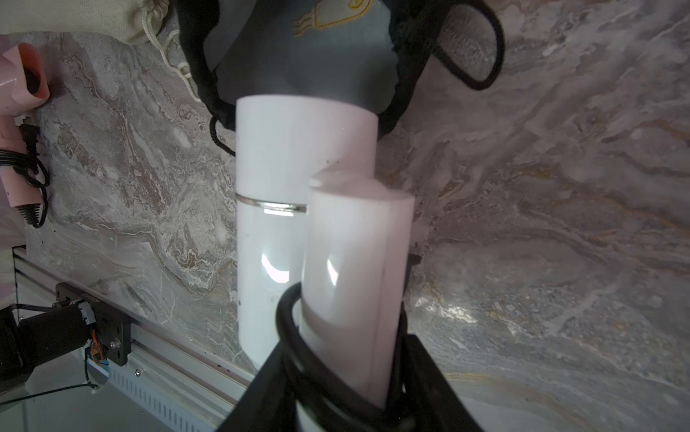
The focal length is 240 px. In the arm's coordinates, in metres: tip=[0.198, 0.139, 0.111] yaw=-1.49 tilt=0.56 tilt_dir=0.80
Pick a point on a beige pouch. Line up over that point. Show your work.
Beige pouch: pixel (113, 18)
Where the gripper would land: (346, 350)
Offset right in the picture ~ -0.260 m
Offset up in the picture ~ 0.213 m
Picture right, in the arm's axes = (cos(yaw), sin(yaw)) = (cos(-1.49), sin(-1.49)) = (0.081, -0.997)
Picture up, in the arm's axes = (-sin(yaw), cos(yaw)) = (0.997, 0.081)
Move = offset right * picture right + offset up * picture up = -0.260 * (0.081, -0.997) + 0.213 * (0.997, 0.081) = (0.191, 0.276) m
New position = tip + move = (0.198, 0.139) + (0.191, 0.276) = (0.389, 0.415) m
Length of the move = sqrt(0.191**2 + 0.276**2) = 0.336 m
Lined up before the move (within 0.02 m)? 0.336 >= 0.02, so no
